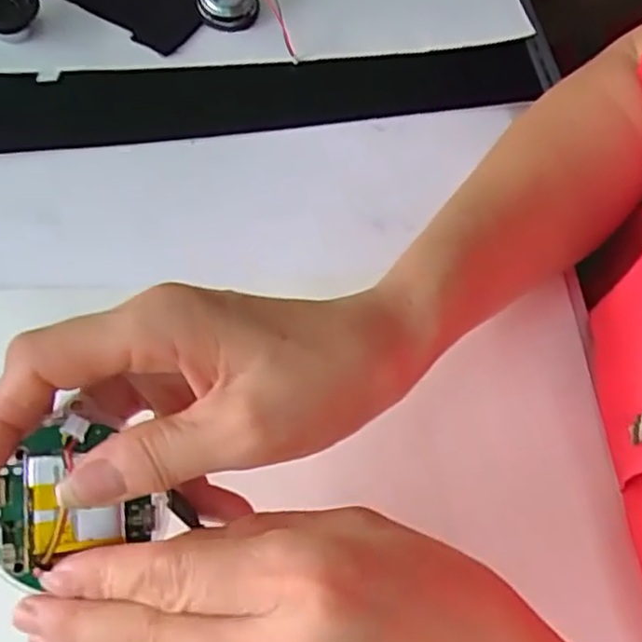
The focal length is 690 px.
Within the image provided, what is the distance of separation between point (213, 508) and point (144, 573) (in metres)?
0.044

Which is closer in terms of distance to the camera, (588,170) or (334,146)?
(588,170)

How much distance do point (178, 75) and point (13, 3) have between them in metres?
0.098

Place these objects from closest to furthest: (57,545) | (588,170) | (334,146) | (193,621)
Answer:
(193,621)
(57,545)
(588,170)
(334,146)

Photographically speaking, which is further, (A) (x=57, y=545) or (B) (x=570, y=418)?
(B) (x=570, y=418)

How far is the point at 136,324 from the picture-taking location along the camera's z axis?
0.683 ft

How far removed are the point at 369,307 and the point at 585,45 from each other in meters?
0.601

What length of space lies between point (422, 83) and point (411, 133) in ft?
0.141

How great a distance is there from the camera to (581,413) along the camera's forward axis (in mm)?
324

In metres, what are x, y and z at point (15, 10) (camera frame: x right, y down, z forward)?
(-0.170, -0.173, 0.389)

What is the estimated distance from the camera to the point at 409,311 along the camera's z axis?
0.795 feet

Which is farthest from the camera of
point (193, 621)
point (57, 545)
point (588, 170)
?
point (588, 170)

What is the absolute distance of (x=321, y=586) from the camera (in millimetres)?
177

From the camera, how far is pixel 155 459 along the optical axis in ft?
0.689

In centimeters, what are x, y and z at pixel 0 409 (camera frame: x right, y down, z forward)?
(-9.7, 2.7, 20.8)

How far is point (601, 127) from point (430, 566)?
0.730ft

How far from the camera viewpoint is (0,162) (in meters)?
0.363

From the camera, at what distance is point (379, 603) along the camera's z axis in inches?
7.16

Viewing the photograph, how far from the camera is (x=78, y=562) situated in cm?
21.0

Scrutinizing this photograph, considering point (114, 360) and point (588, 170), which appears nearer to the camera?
point (114, 360)

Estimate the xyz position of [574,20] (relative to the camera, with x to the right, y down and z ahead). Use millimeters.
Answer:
(248, -293, 685)

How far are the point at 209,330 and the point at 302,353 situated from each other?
0.096 ft

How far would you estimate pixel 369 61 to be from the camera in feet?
1.323
